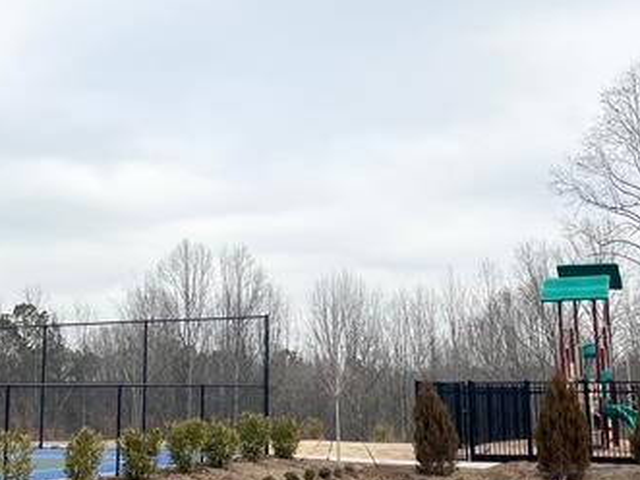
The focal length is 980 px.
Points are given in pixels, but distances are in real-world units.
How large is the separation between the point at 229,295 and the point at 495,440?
24.0 meters

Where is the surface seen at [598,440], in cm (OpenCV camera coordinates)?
(619, 444, 2244)

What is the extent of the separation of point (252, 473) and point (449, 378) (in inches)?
1011

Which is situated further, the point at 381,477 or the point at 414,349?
the point at 414,349

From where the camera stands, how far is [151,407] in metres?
34.6

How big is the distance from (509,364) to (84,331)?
1743cm

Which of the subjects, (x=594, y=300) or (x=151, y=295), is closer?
(x=594, y=300)

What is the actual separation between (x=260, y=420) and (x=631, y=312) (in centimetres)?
2448

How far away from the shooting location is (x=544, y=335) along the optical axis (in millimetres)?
39567

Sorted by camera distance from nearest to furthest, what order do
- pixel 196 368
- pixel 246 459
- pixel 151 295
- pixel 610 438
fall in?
pixel 246 459 < pixel 610 438 < pixel 196 368 < pixel 151 295

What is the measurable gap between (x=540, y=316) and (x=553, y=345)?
3763mm

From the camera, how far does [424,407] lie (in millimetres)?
19484

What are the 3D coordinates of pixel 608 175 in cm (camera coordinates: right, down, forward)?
(1029, -234, 3540)

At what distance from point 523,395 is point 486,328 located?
22143 mm

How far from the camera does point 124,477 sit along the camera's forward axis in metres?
15.0

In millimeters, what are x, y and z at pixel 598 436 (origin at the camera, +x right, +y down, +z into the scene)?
(6210, 4371, 22500)

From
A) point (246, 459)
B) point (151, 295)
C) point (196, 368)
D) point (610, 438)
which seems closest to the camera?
point (246, 459)

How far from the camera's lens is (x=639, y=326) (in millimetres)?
39535

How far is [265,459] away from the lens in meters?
18.9

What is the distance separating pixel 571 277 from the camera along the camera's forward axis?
942 inches

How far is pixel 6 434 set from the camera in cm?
1276

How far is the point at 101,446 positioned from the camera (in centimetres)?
1391

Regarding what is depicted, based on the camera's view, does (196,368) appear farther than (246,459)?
Yes
